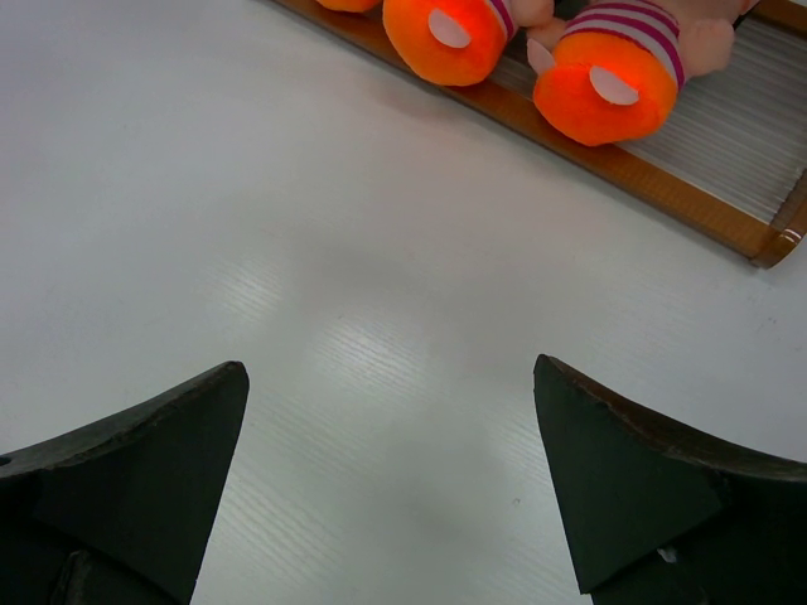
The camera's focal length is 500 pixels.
how far is the orange-footed striped doll seen at x=612, y=66 in front of gripper along the direction its pointing
Options: 11.0 cm | 19.4 cm
19.4 cm
Is the orange-footed striped doll seen at x=612, y=66 sitting left or right of the fingertips?
Options: right | left
right
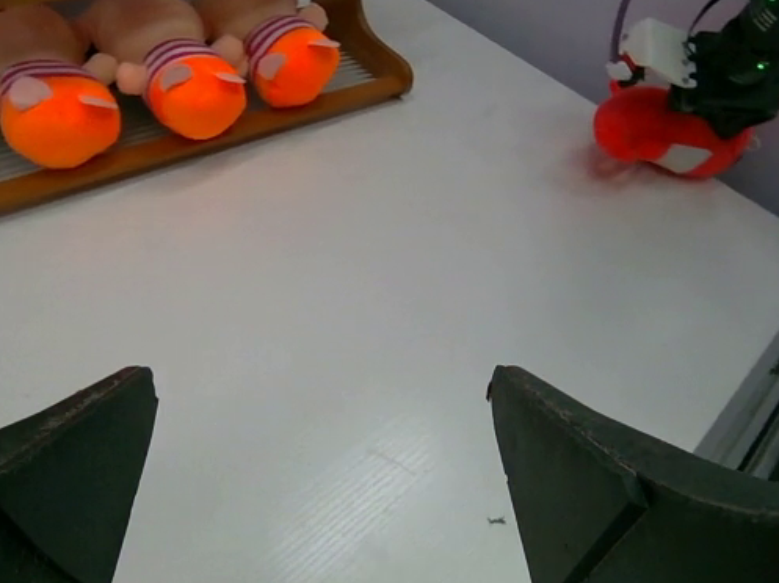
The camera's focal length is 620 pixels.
how far is the orange-footed striped doll seen at x=19, y=71 in front of gripper along the direction its pointing
Options: 73.8 cm | 17.1 cm | 35.5 cm
35.5 cm
Is the orange-footed striped doll seen at x=19, y=71 sitting left or right of the fingertips?
Options: right | left
left
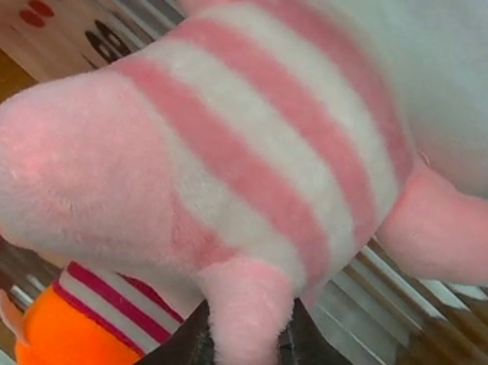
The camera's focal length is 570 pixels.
how far is the pink striped toy seen at x=377, y=61 in front of gripper along the direction its pointing
Options: 10.6 cm | 3.7 cm | 6.3 cm
3.7 cm
Is the pink striped toy seen at x=377, y=61 sitting left or right of the fingertips?
Options: right | left
right
